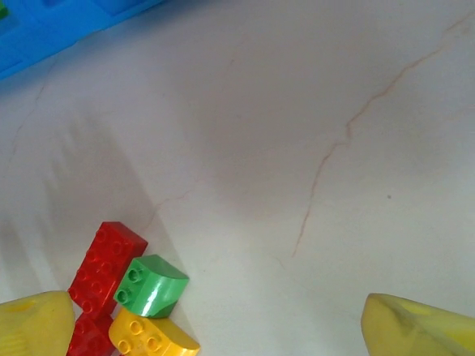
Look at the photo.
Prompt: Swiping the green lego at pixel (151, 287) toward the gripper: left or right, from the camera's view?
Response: right

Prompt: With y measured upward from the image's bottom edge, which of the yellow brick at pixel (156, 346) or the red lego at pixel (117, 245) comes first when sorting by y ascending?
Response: the yellow brick

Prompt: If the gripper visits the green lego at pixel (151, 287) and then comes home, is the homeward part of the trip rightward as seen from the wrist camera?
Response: yes

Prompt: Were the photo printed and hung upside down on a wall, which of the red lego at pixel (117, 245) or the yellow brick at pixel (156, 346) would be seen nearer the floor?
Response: the red lego

